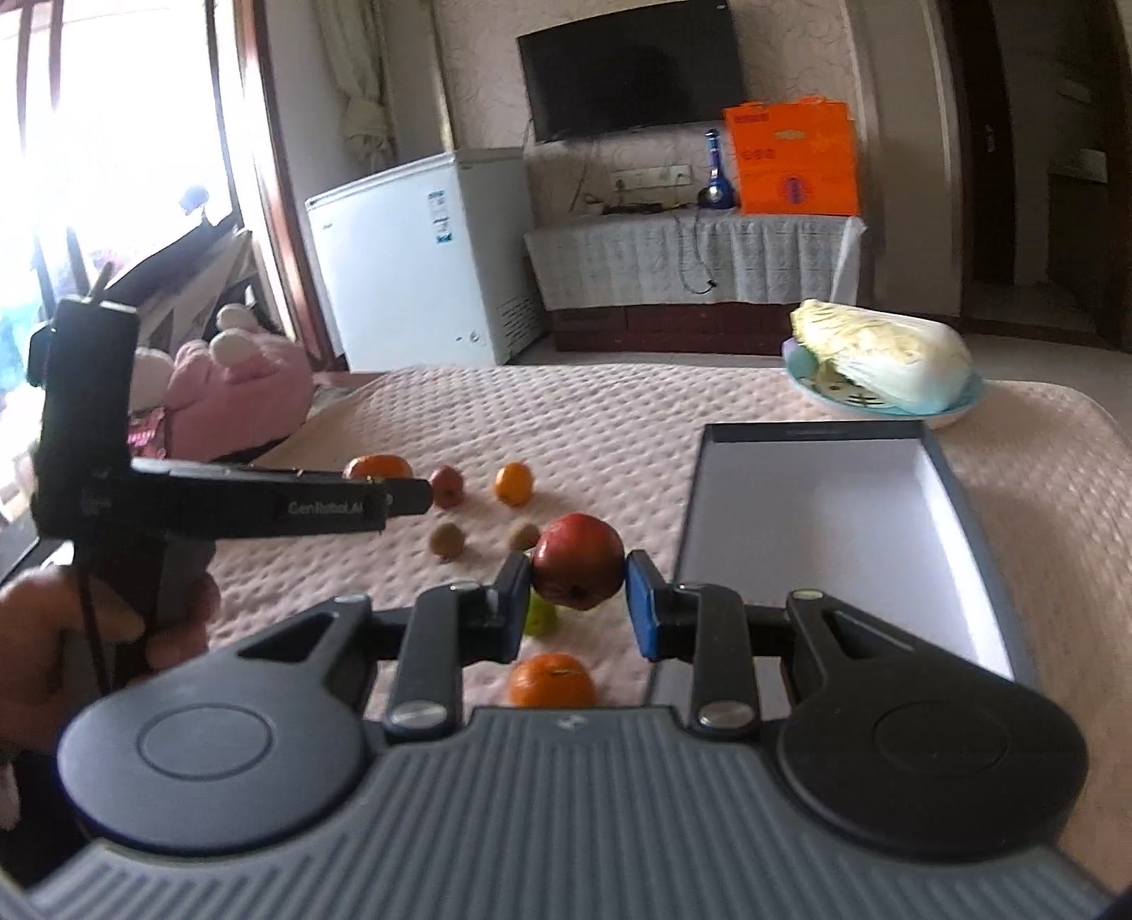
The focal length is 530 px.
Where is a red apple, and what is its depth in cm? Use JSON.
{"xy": [579, 572], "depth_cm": 12.2}
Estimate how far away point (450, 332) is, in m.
2.02
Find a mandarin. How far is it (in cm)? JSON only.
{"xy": [552, 681], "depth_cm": 21.5}
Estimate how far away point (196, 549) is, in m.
0.16
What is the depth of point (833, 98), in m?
1.55
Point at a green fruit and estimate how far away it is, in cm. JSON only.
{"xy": [542, 616], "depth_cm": 27.6}
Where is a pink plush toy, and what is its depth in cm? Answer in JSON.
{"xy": [241, 386], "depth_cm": 52.3}
